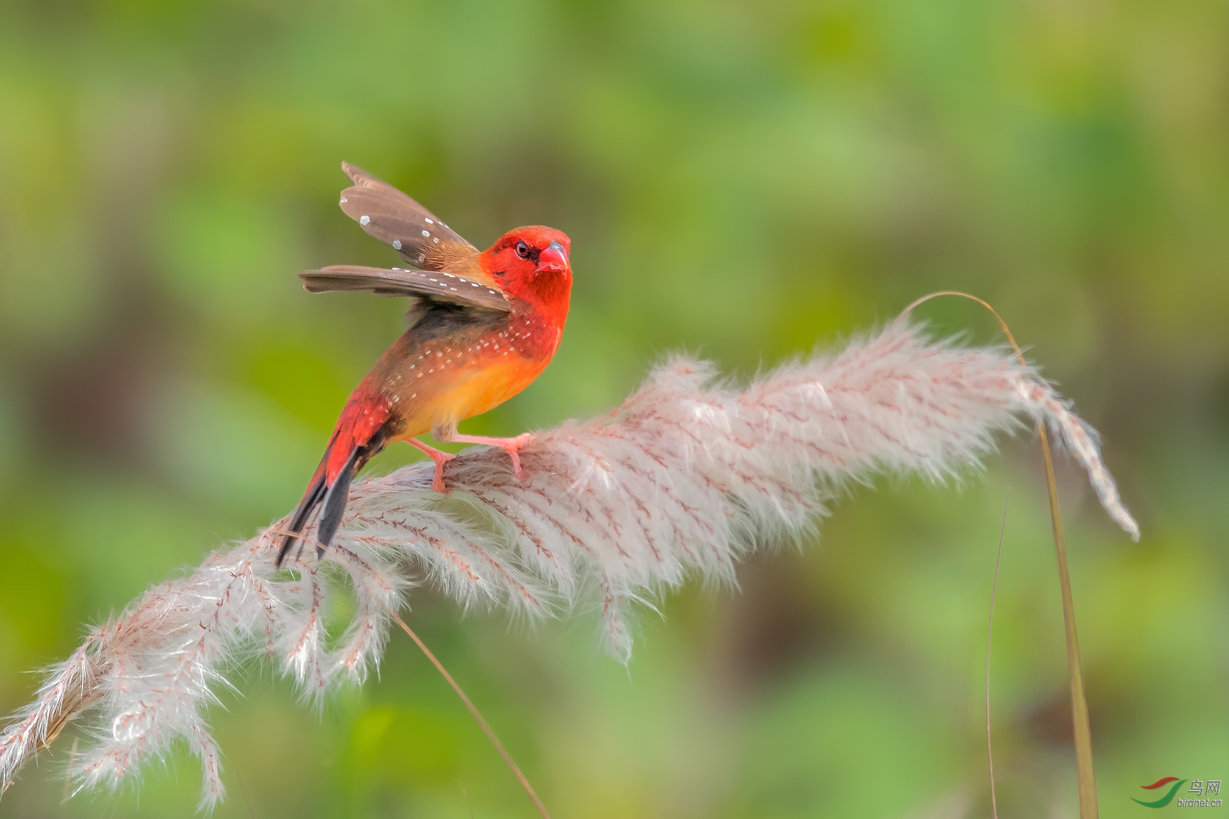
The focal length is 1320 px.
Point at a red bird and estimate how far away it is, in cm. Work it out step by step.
Pixel: (440, 343)
Edges: (319, 553), (518, 228)
Size in the image = √((518 - 319)² + (553 - 228)²) = 381 px
Real size ≈ 9.2 cm
Distance from the camera = focal length · real size / size in the image = 1320 · 9.2 / 381 = 31.9 cm
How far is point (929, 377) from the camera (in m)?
0.292
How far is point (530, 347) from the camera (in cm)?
32.6
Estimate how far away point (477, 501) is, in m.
0.327
